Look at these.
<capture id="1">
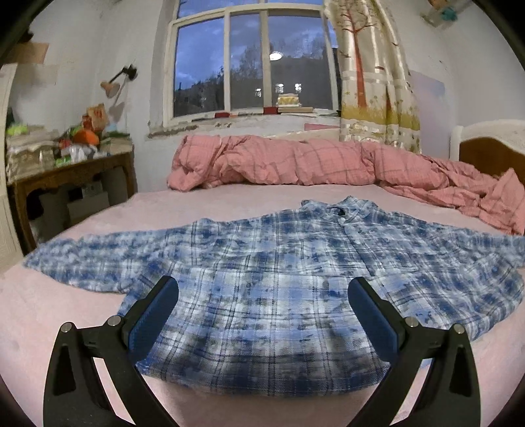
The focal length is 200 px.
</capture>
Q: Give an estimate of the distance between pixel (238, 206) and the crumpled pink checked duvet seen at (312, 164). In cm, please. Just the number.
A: 40.5
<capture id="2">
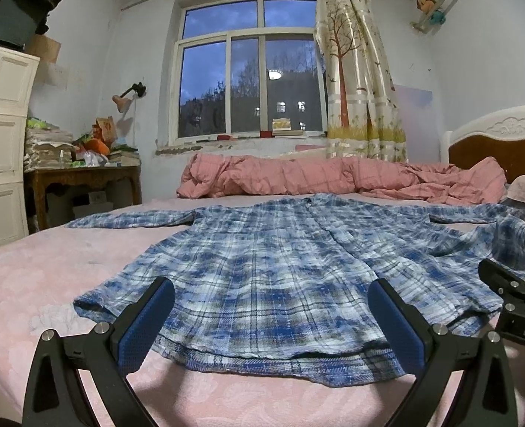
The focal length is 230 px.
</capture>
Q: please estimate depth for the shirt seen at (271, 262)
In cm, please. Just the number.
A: 28.9
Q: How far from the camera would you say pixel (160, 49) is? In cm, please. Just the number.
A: 138.9
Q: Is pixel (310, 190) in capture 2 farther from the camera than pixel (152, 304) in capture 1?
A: Yes.
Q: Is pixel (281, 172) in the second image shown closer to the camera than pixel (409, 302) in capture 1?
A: No.
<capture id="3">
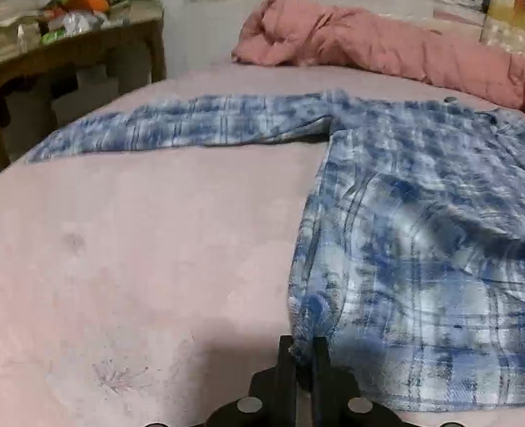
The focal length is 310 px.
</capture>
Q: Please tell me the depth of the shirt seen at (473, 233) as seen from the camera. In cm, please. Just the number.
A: 17.4
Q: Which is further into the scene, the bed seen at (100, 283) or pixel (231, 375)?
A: bed seen at (100, 283)
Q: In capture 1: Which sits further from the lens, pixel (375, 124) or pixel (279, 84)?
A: pixel (279, 84)
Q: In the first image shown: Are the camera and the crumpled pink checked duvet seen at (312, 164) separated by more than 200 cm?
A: No.
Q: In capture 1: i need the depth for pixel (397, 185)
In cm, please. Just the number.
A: 70.4
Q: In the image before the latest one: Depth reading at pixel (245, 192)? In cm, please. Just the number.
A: 118.6
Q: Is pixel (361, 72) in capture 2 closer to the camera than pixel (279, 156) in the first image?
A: No.
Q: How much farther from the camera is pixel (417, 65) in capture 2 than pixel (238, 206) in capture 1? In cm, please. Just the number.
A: 70.0
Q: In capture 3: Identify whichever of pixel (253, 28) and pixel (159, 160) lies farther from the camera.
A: pixel (253, 28)
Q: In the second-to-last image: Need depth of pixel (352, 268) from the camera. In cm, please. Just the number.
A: 24.2
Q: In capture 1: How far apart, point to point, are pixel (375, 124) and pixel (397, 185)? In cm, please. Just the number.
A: 41.3
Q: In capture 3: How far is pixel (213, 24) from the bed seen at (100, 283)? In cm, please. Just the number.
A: 132.7
